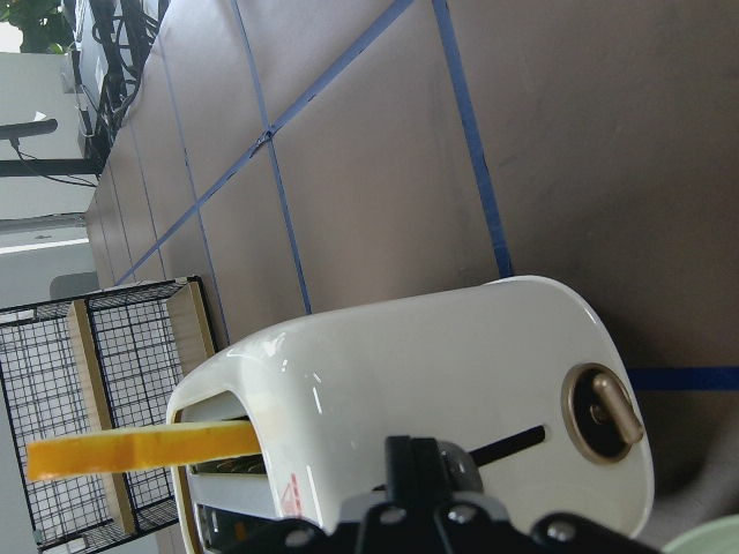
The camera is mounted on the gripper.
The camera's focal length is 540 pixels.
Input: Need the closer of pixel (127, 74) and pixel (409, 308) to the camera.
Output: Should be pixel (409, 308).
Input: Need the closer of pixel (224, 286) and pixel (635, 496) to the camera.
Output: Should be pixel (635, 496).
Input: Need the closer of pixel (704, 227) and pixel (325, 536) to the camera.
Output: Should be pixel (325, 536).
